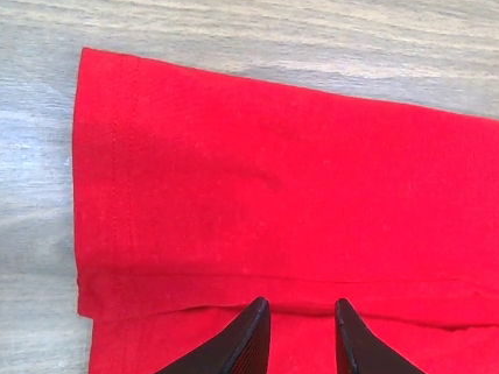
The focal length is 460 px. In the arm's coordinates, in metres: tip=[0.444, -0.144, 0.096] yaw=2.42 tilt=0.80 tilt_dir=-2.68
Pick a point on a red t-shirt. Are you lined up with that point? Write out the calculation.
Red t-shirt: at (350, 198)
Spot straight below the gripper: (249, 268)
Error right in the image ≈ 0.051 m
Error up in the image ≈ 0.031 m
Image right, in the arm's axes = (cos(yaw), sin(yaw)) = (cos(2.42), sin(2.42)) = (-0.751, 0.661)
Image up, in the arm's axes = (-sin(yaw), cos(yaw)) = (-0.661, -0.751)
Move = error right × image right + error up × image up = 0.051 × (-0.751, 0.661) + 0.031 × (-0.661, -0.751) = (-0.059, 0.010) m
Goal = tip + move = (0.444, -0.144) + (-0.059, 0.010) = (0.385, -0.134) m
Length of the move = √((-0.059)² + 0.010²) = 0.060 m
Lined up (within 0.02 m)? 0.060 ≥ 0.02, so no
